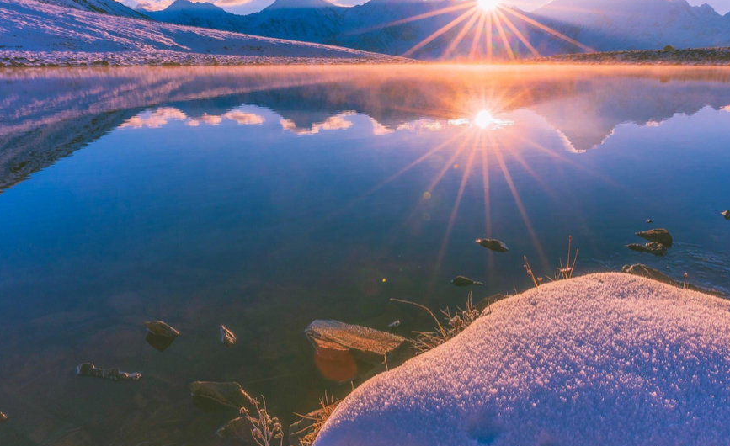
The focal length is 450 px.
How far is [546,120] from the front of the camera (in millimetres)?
28579

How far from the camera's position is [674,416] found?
104 inches

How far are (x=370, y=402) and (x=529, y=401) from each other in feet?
3.78

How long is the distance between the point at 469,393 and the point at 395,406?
544mm

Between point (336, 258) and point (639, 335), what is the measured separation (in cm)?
771

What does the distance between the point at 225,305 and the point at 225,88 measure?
50.8m

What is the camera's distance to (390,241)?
11297 millimetres

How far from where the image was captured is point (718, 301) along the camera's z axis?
396 cm

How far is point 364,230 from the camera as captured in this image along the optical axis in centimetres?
1206

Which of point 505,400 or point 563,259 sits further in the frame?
point 563,259

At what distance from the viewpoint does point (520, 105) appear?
3732 centimetres

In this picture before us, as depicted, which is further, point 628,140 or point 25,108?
point 25,108

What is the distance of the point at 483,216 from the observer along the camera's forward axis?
498 inches

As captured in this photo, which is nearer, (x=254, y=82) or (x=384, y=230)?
(x=384, y=230)

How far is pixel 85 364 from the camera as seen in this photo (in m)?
7.07

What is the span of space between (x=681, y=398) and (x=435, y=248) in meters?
8.04

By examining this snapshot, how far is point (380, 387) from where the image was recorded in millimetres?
3505

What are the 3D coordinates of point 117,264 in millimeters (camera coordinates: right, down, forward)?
(-5254, 897, 10416)

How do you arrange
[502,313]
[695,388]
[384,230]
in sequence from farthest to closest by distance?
[384,230] → [502,313] → [695,388]

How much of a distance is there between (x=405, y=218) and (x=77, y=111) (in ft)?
99.2

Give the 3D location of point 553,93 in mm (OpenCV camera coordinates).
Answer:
(20802, -14073, 46995)

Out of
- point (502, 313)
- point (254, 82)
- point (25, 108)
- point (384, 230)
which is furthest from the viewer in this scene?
point (254, 82)

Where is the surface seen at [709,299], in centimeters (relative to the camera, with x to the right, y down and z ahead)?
(336, 74, 405)
